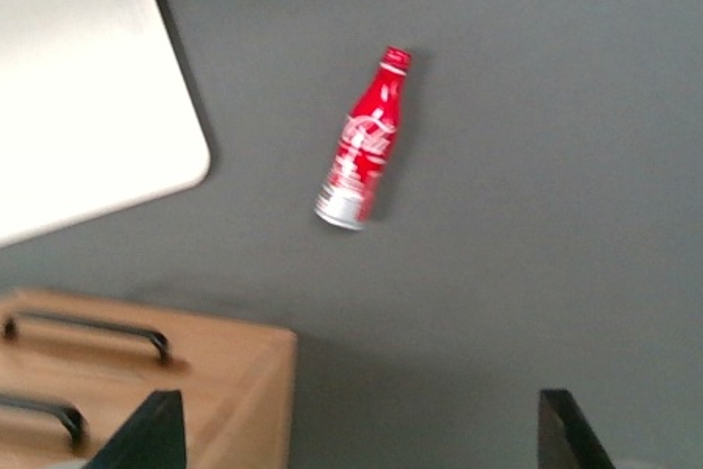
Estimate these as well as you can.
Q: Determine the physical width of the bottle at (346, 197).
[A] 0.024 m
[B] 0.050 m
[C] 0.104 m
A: [B]
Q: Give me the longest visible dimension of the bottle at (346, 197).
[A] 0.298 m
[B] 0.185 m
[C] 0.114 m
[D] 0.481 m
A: [B]
